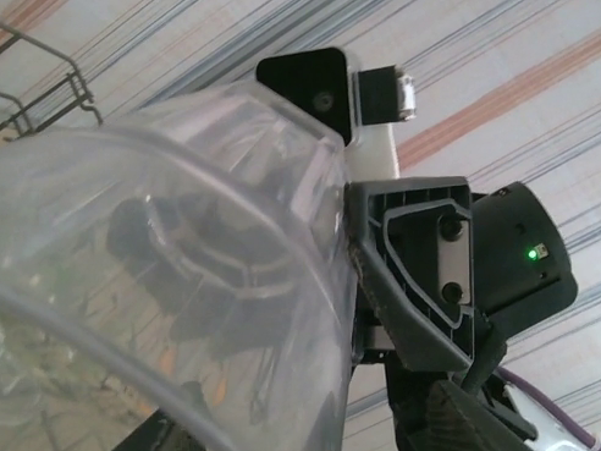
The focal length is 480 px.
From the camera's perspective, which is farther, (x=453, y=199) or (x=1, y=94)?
(x=1, y=94)

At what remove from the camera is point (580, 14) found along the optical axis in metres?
0.649

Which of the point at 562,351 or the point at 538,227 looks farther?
the point at 562,351

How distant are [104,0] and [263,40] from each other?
0.846 feet

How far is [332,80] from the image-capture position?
0.637 feet

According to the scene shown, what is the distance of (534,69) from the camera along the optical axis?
664 mm

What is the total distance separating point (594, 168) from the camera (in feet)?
2.110

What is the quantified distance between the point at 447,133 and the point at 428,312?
58.9 cm

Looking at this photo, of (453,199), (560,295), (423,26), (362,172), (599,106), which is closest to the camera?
(453,199)

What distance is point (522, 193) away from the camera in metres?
0.251

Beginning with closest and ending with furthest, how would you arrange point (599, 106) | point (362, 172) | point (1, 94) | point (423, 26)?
point (362, 172) < point (1, 94) < point (599, 106) < point (423, 26)

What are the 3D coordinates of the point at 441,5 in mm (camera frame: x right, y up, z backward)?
(205, 319, -694)

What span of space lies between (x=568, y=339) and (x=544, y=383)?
71mm

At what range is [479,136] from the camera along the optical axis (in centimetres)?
68.1

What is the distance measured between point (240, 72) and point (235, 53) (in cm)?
2.9

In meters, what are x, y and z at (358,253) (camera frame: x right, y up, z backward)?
(0.015, -0.007, -0.122)

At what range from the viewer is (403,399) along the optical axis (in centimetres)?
26.7

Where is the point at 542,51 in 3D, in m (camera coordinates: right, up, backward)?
(0.338, 0.241, -0.660)

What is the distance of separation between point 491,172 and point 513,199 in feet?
1.505

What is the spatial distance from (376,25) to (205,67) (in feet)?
0.879

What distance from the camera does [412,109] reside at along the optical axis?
0.708ft

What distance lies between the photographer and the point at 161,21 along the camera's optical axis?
2.002ft

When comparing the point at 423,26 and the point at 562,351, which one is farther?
the point at 423,26
